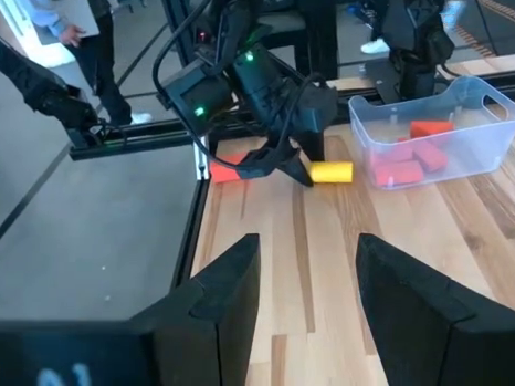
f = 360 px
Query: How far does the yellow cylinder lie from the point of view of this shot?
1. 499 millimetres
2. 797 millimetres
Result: 1
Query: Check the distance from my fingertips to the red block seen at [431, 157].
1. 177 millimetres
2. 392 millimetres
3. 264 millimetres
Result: 2
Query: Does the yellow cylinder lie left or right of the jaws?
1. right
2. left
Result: 1
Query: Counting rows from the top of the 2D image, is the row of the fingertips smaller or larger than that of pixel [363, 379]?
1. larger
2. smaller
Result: 2
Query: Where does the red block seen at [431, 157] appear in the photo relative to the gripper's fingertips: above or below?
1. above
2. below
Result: 1
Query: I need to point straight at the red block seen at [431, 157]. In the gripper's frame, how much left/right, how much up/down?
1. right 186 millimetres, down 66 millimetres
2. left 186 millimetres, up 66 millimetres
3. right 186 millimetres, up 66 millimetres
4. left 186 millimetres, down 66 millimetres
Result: 1
